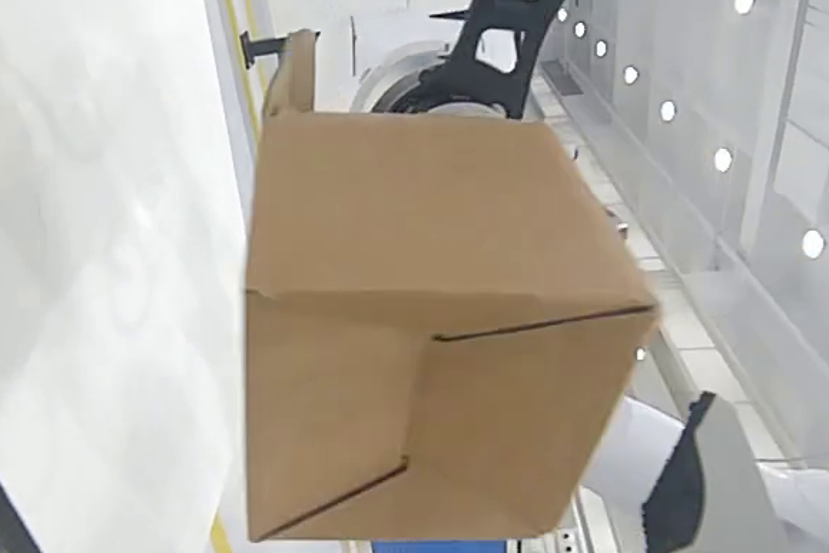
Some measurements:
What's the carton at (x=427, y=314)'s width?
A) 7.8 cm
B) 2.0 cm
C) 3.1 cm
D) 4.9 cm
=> A
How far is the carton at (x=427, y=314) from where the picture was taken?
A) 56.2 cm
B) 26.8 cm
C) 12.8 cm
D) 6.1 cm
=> C
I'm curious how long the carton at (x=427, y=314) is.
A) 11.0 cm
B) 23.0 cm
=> A
